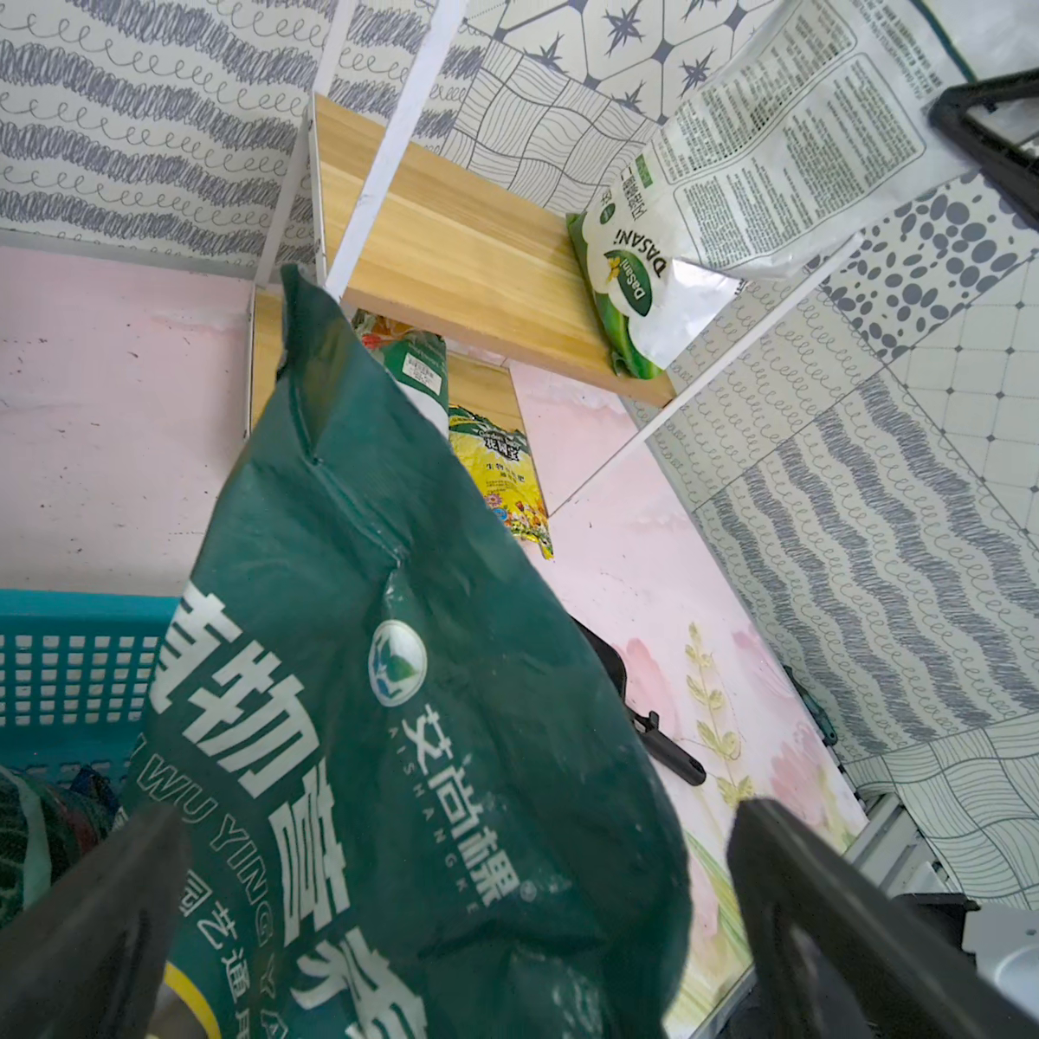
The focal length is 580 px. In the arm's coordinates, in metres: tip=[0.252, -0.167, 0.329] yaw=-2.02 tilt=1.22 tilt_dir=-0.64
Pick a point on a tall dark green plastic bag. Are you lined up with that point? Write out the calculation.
Tall dark green plastic bag: pixel (396, 759)
Where the gripper would land if it went straight down: (316, 910)
Gap right in the picture ≈ 0.006 m
Gap up in the picture ≈ 0.026 m
Picture right, in the arm's axes = (cos(yaw), sin(yaw)) = (cos(-2.02), sin(-2.02)) = (-0.434, -0.901)
Picture up, in the arm's axes = (-sin(yaw), cos(yaw)) = (0.901, -0.434)
Move = gap right * picture right + gap up * picture up = 0.006 * (-0.434, -0.901) + 0.026 * (0.901, -0.434) = (0.021, -0.017) m
New position = tip + move = (0.252, -0.167) + (0.021, -0.017) = (0.273, -0.184) m
Length of the move = sqrt(0.021^2 + (-0.017)^2) = 0.027 m
Lined up (within 0.02 m)? 0.027 >= 0.02, so no
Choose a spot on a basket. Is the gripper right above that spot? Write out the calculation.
Basket: pixel (22, 673)
Where the gripper would land if it went straight down: (316, 910)
Gap right in the picture ≈ -0.117 m
Gap up in the picture ≈ 0.105 m
Picture right, in the arm's axes = (cos(yaw), sin(yaw)) = (cos(-2.02), sin(-2.02)) = (-0.434, -0.901)
Picture up, in the arm's axes = (-sin(yaw), cos(yaw)) = (0.901, -0.434)
Move = gap right * picture right + gap up * picture up = -0.117 * (-0.434, -0.901) + 0.105 * (0.901, -0.434) = (0.145, 0.060) m
New position = tip + move = (0.252, -0.167) + (0.145, 0.060) = (0.397, -0.107) m
Length of the move = sqrt(0.145^2 + 0.060^2) = 0.157 m
Lined up (within 0.02 m)? 0.157 >= 0.02, so no
